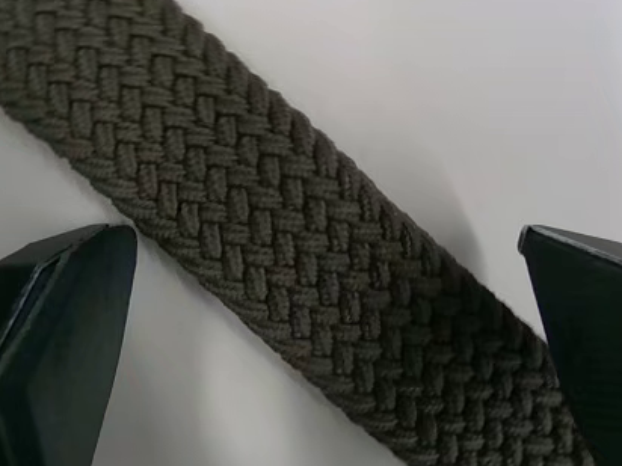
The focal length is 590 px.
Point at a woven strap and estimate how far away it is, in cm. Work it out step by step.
Position in the image: (70, 41)
Edges: (187, 270), (310, 125)
Span in the image = √((310 − 187)² + (270 − 125)²) = 190 px
True span ≈ 3.1 cm
Depth = focal length × true span / span in the image = 590 × 3.1 / 190 = 9.6 cm
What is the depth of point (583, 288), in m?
0.081
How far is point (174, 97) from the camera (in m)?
0.094
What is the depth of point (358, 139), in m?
0.105
